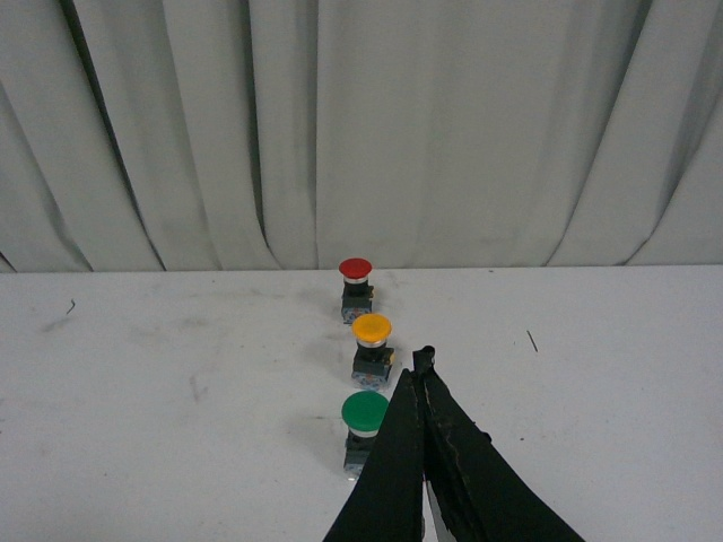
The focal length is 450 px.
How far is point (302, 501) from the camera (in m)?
0.358
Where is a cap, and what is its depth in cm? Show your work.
Pixel: (365, 407)
Edges: (353, 432), (373, 392)
Span in the image = √((373 − 353)² + (432 − 392)²) = 45 px
True span ≈ 3.4 cm
Depth = focal length × true span / span in the image = 450 × 3.4 / 45 = 34.0 cm
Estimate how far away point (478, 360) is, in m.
0.495
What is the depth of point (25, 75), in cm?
48.2
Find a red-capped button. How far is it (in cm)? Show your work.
Pixel: (355, 268)
Edges: (339, 268), (371, 268)
Span in the image = 371 − 339 = 32 px
True span ≈ 3.6 cm
Depth = focal length × true span / span in the image = 450 × 3.6 / 32 = 50.6 cm
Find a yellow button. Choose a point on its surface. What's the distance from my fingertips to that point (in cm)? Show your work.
Where the fingertips would meet: pixel (397, 377), depth ≈ 10.0 cm
Yellow button: pixel (369, 328), depth ≈ 42.4 cm
Forward = object depth − fingertip depth = 42.4 − 10.0 = 32.4 cm
Right of the fingertips ≈ -0.1 cm
Down from the fingertips ≈ 2.6 cm
Total distance = √(forward² + right² + down²) = √(32.4² + (-0.1)² + 2.6²) = 32.5 cm
